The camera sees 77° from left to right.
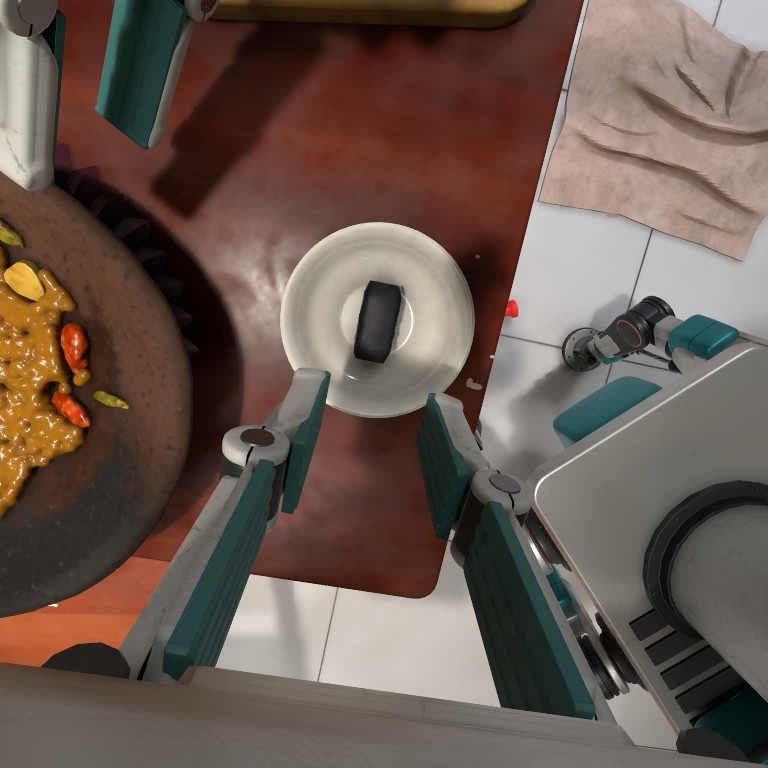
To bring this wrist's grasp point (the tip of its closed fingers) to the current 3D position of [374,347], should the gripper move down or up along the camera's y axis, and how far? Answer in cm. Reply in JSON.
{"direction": "up", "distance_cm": 3.6}

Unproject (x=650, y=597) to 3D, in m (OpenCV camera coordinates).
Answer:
(0.302, 0.242, 0.542)

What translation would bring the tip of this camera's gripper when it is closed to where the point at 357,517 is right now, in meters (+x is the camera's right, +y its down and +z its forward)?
(-0.013, 0.068, 0.132)

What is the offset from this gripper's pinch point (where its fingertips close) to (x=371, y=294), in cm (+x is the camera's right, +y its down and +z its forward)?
(-0.3, -6.3, 7.7)

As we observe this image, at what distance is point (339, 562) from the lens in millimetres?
310

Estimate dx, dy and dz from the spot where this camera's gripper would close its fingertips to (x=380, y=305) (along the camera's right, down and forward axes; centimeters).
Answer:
(0.2, -5.8, 7.8)

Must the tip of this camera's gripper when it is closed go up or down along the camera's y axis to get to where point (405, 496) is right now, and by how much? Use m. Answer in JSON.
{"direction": "down", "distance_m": 0.055}

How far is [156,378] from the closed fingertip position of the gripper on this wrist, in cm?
10.9

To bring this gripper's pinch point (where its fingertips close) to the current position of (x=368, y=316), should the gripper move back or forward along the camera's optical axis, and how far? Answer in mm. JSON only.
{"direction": "forward", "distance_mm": 79}

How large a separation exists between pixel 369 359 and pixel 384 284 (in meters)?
0.04

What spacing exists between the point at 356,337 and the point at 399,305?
0.093 ft

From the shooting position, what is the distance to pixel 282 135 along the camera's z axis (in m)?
0.26

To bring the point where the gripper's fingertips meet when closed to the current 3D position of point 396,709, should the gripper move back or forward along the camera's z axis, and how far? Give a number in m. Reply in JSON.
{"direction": "back", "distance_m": 0.118}

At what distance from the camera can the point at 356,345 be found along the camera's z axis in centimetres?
25.5

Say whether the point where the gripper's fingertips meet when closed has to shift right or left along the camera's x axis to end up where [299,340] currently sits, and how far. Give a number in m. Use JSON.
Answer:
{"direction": "left", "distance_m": 0.042}

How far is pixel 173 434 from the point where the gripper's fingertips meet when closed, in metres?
0.10

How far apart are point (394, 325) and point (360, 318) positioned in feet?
0.06

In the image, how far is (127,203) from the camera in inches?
10.23

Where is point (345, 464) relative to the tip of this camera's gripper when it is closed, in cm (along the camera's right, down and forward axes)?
(-2.0, 3.3, 12.5)

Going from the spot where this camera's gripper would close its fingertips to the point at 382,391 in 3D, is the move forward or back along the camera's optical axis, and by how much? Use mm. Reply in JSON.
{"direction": "forward", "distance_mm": 100}
